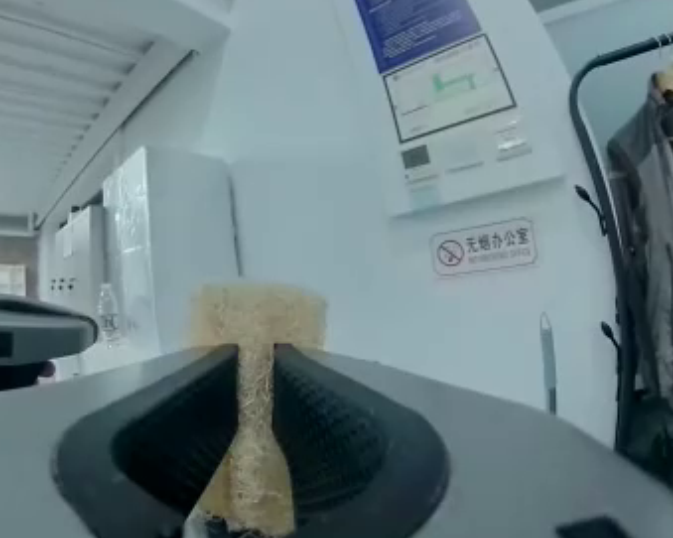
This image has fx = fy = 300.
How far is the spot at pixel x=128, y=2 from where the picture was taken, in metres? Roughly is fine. 0.71
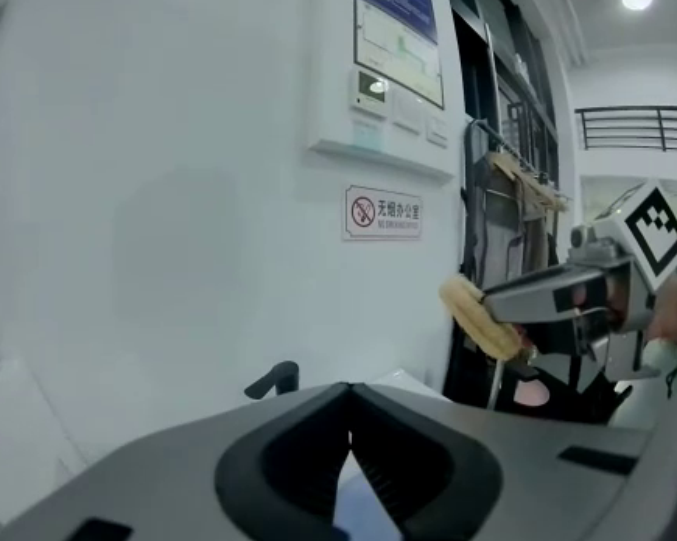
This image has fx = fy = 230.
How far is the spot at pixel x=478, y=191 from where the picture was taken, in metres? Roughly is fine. 0.76
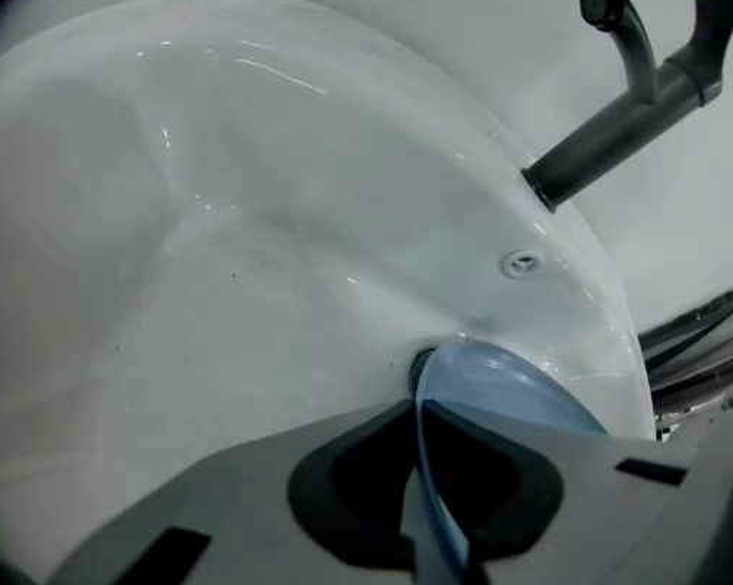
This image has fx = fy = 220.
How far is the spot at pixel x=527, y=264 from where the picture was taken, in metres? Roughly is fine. 0.14
